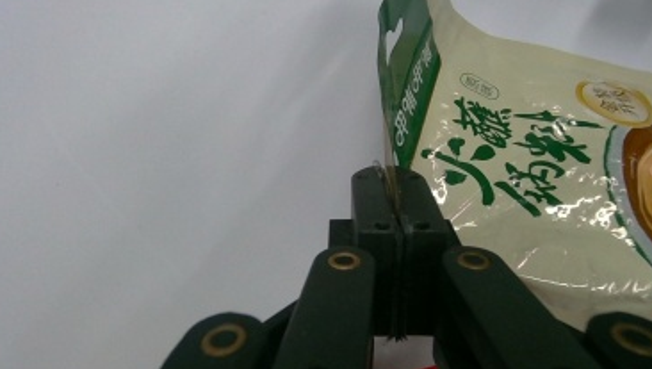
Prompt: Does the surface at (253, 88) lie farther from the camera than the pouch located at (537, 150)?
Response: yes

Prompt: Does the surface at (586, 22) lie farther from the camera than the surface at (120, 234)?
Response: yes

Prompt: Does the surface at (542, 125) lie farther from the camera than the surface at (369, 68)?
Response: no

